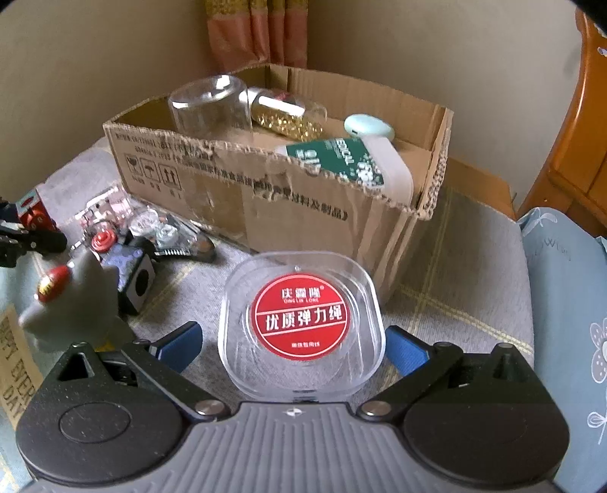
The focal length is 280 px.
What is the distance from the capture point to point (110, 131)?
0.18 meters

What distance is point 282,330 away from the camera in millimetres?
118

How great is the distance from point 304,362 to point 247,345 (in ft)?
0.08

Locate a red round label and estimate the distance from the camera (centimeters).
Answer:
[302, 330], 11.8 centimeters

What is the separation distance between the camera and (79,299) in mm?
98

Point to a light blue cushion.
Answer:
(569, 303)

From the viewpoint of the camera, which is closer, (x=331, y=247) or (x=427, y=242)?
(x=331, y=247)

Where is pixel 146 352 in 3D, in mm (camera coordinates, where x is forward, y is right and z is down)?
(80, -48, 30)

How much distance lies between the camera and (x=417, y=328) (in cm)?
16.2

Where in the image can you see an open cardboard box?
(296, 205)

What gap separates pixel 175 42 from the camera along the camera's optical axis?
0.49 meters

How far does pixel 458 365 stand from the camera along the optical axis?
7.6 cm

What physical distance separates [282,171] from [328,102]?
0.26 meters

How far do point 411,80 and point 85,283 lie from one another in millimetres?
867

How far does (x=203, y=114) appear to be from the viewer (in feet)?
0.47

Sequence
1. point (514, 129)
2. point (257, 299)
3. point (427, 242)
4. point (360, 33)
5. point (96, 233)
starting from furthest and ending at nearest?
point (360, 33) > point (514, 129) > point (427, 242) > point (96, 233) > point (257, 299)

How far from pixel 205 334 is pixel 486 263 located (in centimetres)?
22.1

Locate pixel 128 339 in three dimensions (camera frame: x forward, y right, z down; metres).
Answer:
(0.138, -0.095, 0.045)

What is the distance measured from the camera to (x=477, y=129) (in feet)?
2.02

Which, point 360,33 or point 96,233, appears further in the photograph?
point 360,33
